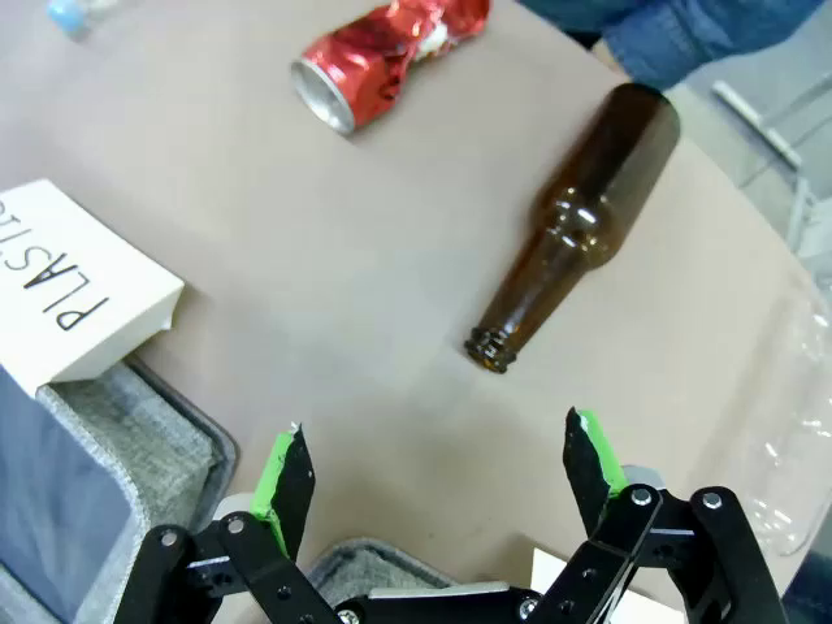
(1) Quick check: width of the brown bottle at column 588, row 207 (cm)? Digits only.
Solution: 4.9
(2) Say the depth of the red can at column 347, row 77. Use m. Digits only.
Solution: 0.219
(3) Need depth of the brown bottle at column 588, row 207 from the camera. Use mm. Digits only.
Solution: 221
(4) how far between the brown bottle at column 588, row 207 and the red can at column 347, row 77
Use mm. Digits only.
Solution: 138
